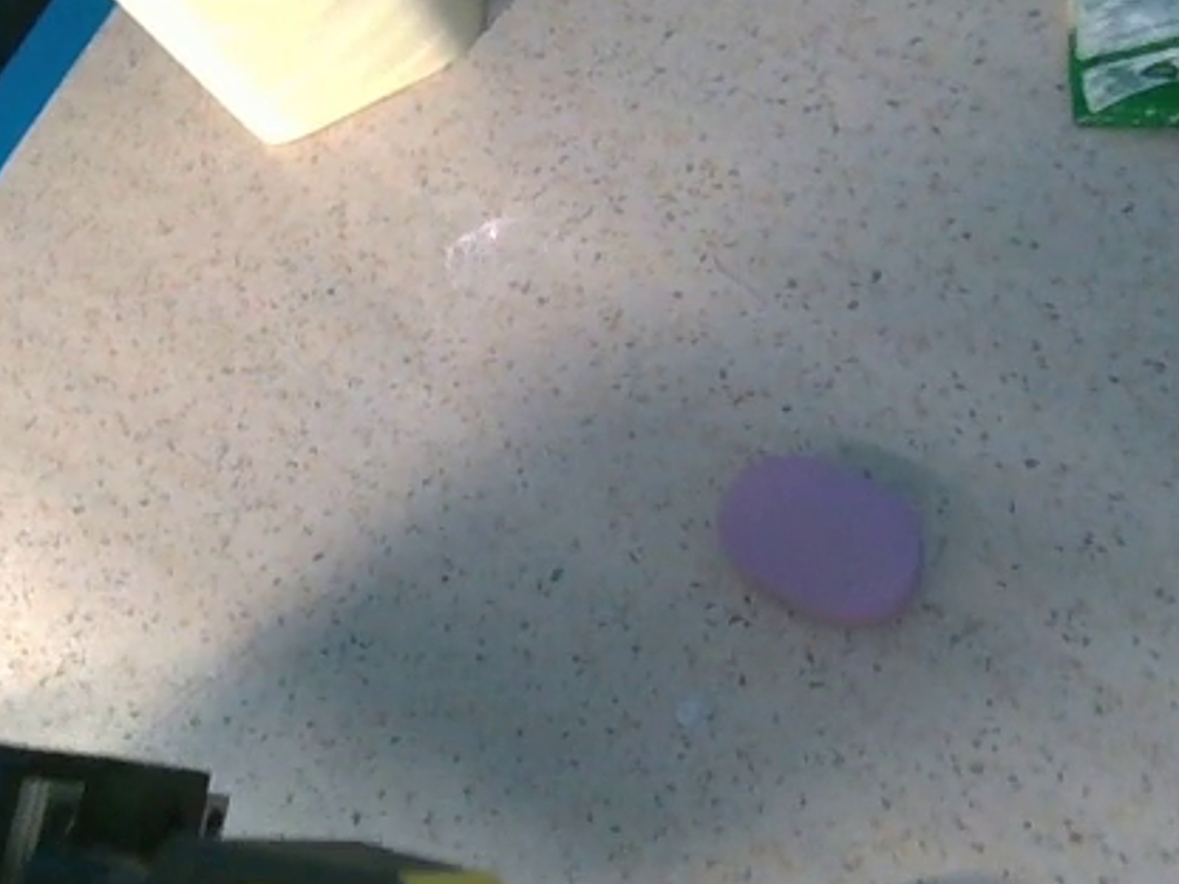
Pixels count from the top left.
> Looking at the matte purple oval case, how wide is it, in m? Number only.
0.04
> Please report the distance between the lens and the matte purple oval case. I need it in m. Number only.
0.31
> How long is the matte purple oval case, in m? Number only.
0.06
